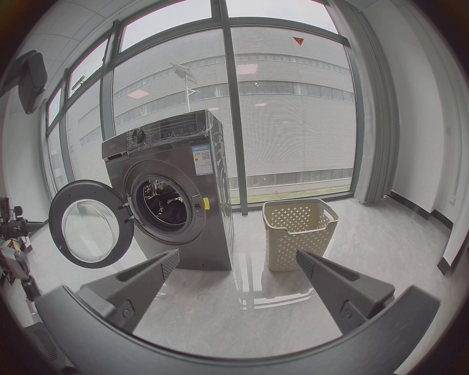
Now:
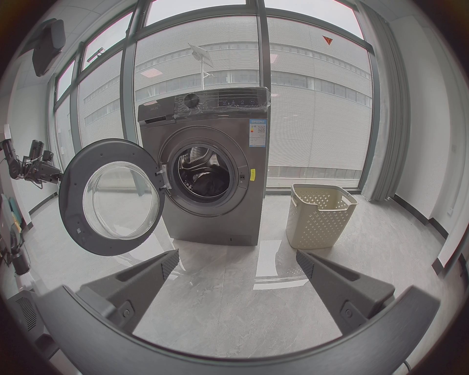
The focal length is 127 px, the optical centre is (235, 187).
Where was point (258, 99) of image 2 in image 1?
[197, 124]
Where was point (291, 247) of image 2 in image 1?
[269, 270]
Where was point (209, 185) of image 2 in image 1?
[175, 213]
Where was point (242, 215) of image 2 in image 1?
[207, 242]
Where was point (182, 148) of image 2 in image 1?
[139, 181]
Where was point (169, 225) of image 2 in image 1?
[145, 251]
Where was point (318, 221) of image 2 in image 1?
[292, 244]
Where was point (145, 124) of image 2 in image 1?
[108, 161]
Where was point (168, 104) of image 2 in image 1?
[122, 141]
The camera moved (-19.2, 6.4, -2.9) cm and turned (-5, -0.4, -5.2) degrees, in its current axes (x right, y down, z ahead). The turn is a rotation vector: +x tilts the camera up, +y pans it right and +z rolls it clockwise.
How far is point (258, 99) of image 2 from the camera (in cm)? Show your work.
Match in image 1: (197, 124)
Lens distortion: too large to triangulate
Depth: about 41.0 cm
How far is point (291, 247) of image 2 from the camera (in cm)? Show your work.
Match in image 1: (269, 270)
Lens distortion: too large to triangulate
Depth: about 72.8 cm
